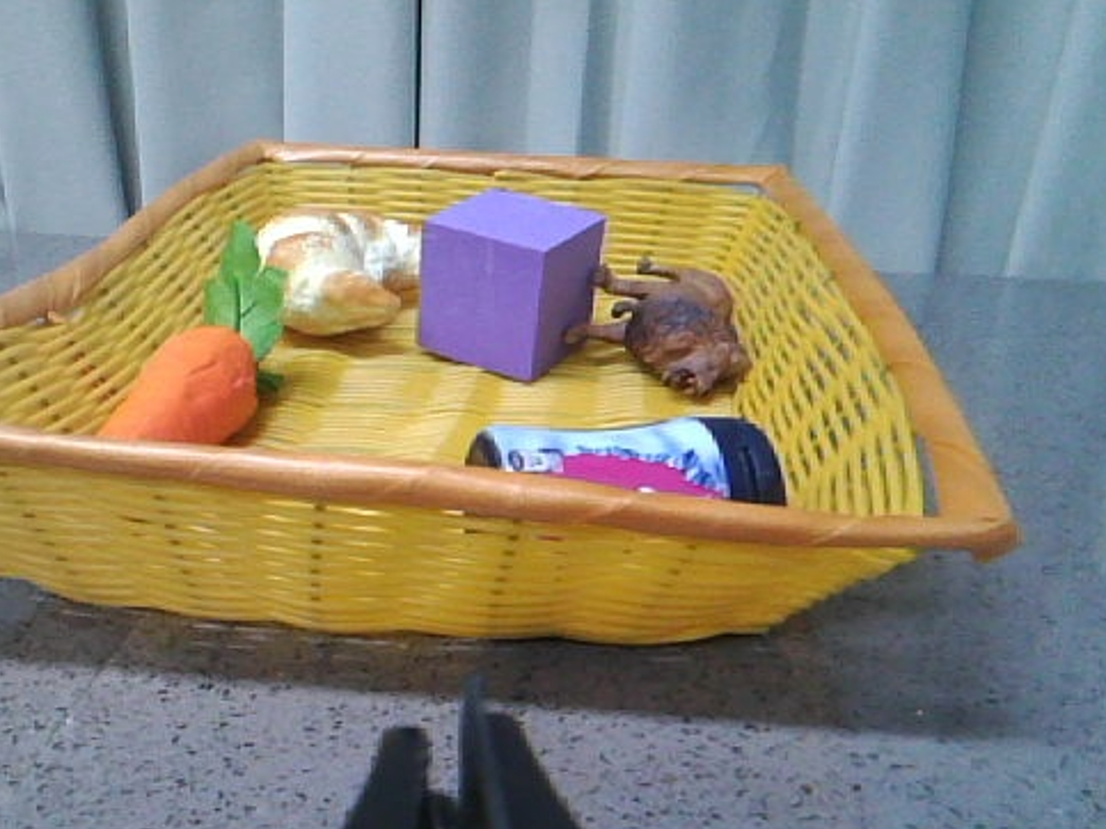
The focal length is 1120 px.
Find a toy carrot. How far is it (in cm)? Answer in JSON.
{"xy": [193, 395], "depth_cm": 38.3}
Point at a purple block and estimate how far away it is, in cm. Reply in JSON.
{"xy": [509, 257], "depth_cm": 46.2}
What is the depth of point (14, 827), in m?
0.24
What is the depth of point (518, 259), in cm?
46.0
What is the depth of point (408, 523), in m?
0.26
